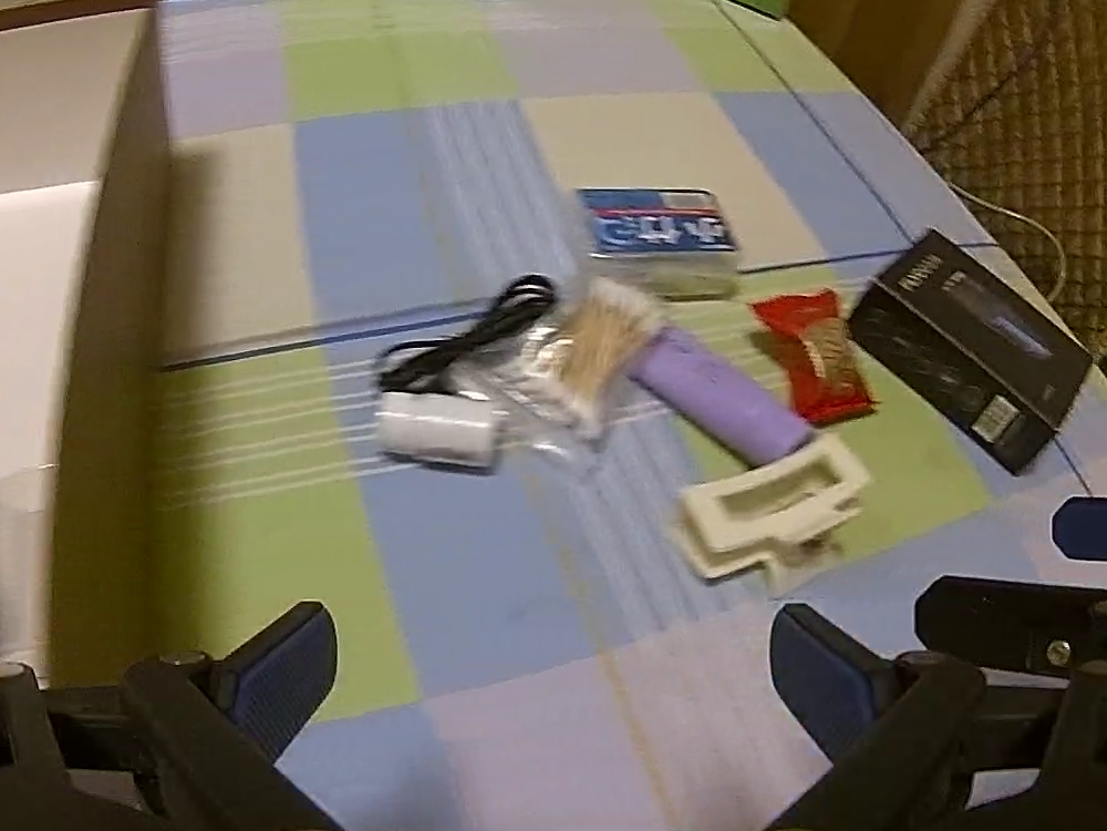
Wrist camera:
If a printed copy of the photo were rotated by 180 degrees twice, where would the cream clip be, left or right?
Right
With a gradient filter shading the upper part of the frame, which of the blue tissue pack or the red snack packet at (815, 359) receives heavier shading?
The blue tissue pack
